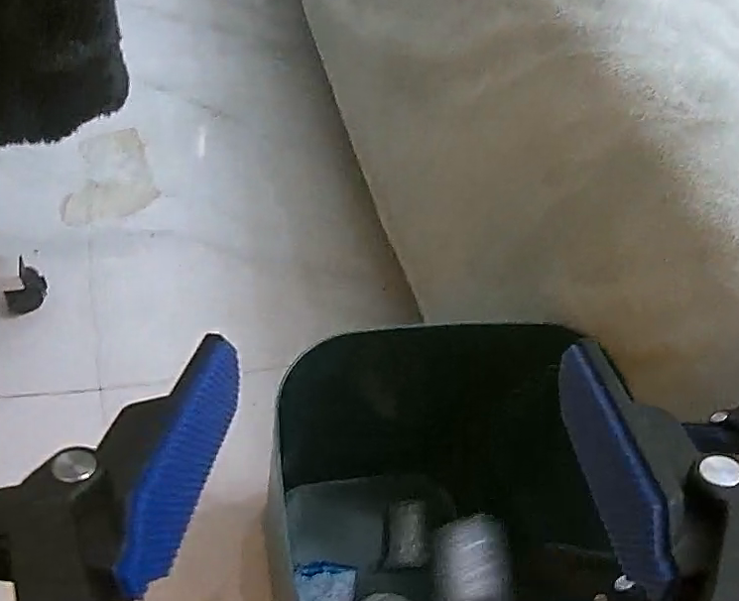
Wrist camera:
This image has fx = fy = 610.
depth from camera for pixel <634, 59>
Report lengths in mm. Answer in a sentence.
Looking through the camera, pixel <634, 59> is about 344 millimetres away.

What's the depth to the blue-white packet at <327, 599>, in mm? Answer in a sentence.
The distance from the camera to the blue-white packet at <327, 599> is 487 millimetres.

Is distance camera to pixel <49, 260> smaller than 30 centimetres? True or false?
False

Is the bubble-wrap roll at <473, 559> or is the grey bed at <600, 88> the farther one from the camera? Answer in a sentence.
Out of the bubble-wrap roll at <473, 559> and the grey bed at <600, 88>, the one further from the camera is the bubble-wrap roll.

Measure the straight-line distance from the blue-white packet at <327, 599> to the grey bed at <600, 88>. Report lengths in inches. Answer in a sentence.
The straight-line distance between the blue-white packet at <327, 599> and the grey bed at <600, 88> is 18.0 inches.

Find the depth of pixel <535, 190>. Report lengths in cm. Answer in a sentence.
The distance between the lens and pixel <535, 190> is 41.0 centimetres.

